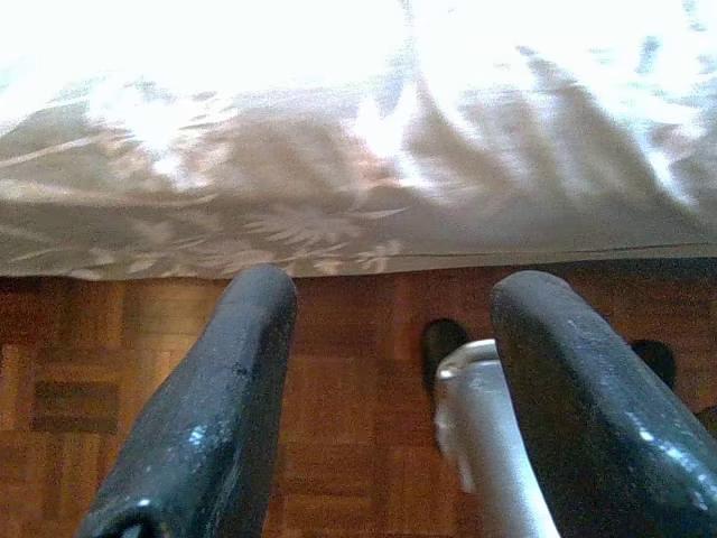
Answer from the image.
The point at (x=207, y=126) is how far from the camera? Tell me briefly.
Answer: It's 28.1cm away.
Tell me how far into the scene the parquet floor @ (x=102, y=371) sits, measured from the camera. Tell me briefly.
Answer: Roughly 72.8cm.
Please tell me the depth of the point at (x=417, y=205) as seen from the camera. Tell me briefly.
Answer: It's roughly 29.7cm from the lens.
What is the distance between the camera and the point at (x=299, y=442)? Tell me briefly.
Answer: Roughly 69.9cm.
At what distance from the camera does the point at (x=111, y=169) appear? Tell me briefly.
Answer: The point at (x=111, y=169) sits about 29.6cm away.
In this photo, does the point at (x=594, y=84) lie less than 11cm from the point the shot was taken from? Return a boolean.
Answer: false
